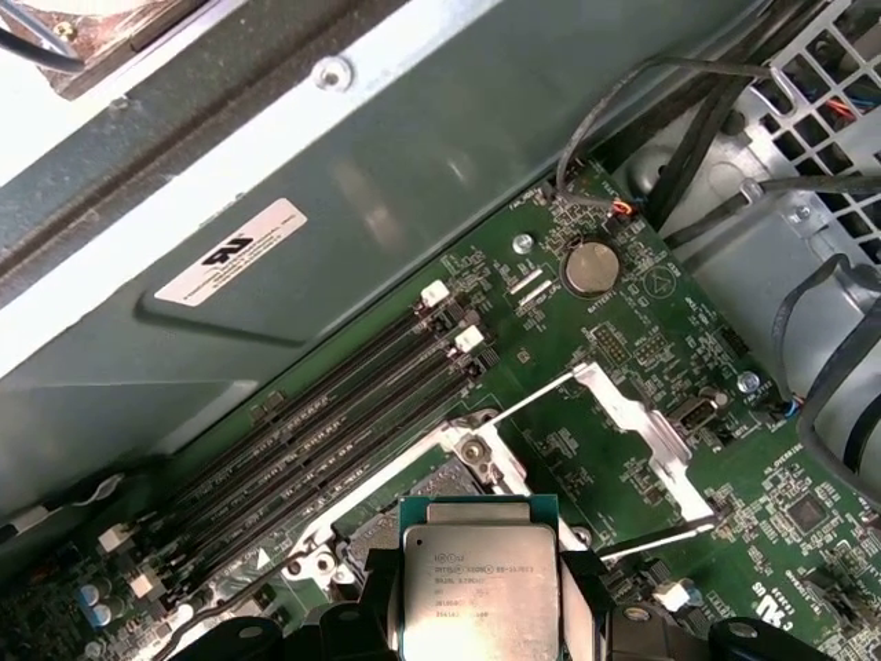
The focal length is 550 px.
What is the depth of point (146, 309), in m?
0.100
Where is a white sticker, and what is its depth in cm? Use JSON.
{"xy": [222, 265], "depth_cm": 10.6}
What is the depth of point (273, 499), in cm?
21.1
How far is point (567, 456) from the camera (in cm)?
20.8
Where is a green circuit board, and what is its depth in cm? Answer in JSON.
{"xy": [655, 333], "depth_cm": 20.9}
